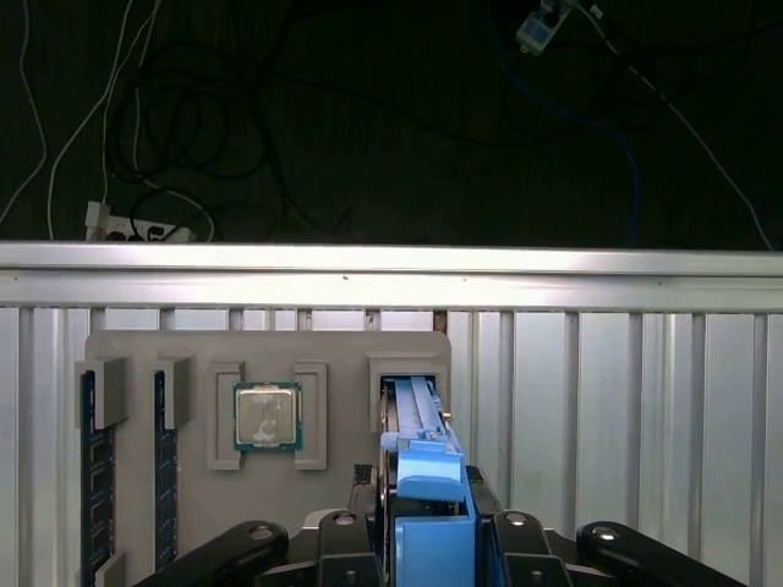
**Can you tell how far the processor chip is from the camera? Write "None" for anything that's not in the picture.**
About 26.1 cm.

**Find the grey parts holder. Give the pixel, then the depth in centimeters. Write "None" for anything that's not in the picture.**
x=330, y=349, 27.4 cm

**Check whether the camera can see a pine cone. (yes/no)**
no

